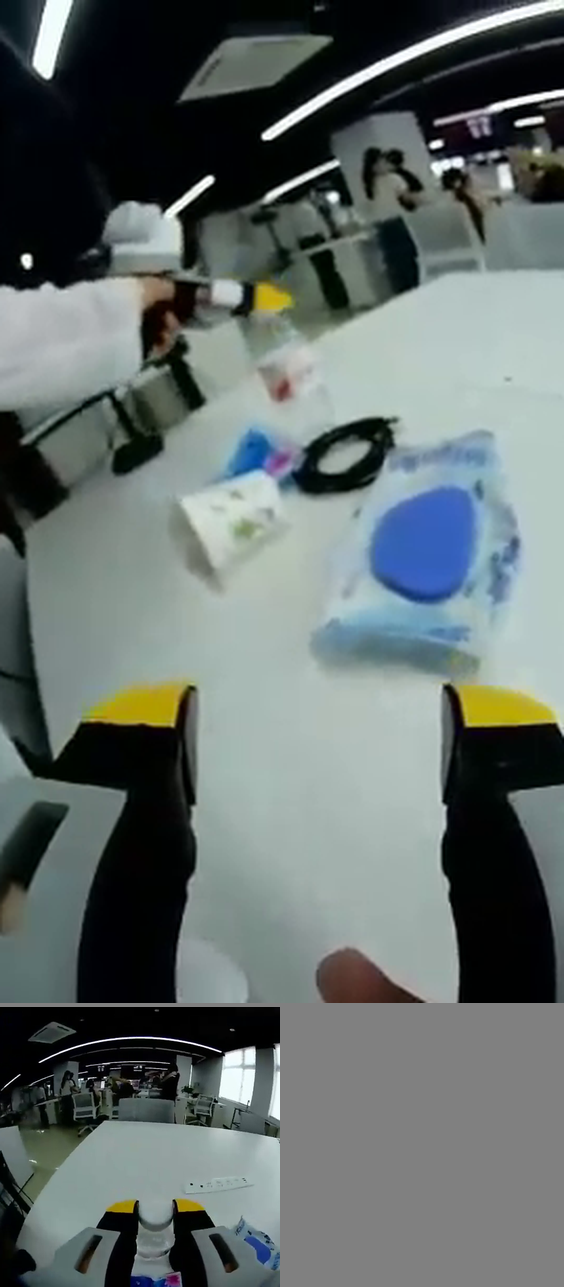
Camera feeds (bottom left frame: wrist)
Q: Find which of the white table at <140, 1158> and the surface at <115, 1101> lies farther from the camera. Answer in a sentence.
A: That's the surface at <115, 1101>.
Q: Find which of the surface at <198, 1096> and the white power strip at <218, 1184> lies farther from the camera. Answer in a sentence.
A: That's the surface at <198, 1096>.
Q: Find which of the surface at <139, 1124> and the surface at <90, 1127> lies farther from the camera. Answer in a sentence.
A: That's the surface at <90, 1127>.
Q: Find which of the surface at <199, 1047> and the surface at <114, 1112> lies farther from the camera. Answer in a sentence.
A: That's the surface at <199, 1047>.
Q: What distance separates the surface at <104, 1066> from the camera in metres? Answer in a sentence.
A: Its depth is about 2.73 m.
